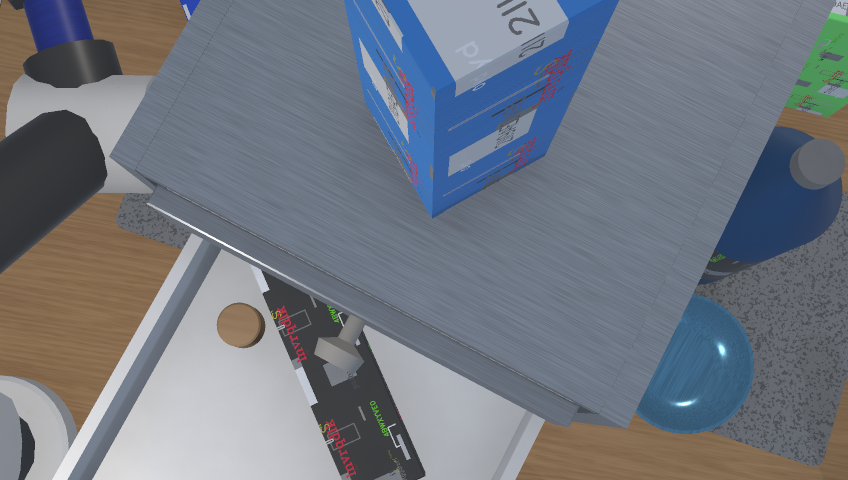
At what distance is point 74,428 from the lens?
938 millimetres

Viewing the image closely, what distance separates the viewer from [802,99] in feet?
3.153

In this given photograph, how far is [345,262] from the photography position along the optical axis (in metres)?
0.521

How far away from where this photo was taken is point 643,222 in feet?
1.717

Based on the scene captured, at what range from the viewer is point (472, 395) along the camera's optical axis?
0.677m

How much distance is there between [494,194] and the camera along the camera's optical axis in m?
0.526

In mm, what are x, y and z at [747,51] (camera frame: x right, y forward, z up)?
(167, 537, 97)

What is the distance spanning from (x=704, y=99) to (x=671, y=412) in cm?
46.8

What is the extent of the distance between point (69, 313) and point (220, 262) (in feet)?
1.108

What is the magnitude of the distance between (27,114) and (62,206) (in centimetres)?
9.3

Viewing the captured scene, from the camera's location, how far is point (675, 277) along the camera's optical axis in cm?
51.9

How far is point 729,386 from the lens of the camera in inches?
36.81

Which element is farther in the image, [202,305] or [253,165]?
[202,305]

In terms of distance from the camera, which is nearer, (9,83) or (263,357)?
(263,357)

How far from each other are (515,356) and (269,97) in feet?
0.594

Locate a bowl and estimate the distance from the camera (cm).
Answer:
[700,372], 94.7 cm

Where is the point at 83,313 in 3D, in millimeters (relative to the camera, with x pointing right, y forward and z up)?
(-314, 963, -68)

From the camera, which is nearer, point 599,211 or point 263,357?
point 599,211
